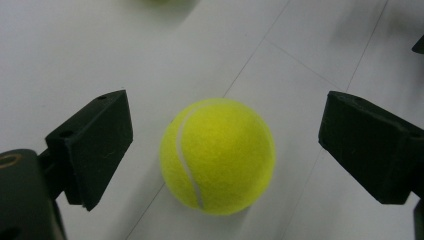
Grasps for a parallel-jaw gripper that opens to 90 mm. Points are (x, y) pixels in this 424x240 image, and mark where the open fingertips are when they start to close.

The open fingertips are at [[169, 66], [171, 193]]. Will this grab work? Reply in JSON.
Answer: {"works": false, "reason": "slips"}

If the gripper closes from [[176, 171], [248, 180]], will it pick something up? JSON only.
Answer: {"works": false, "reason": "too_narrow"}

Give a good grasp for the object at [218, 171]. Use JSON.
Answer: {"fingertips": [[177, 97], [254, 221]]}

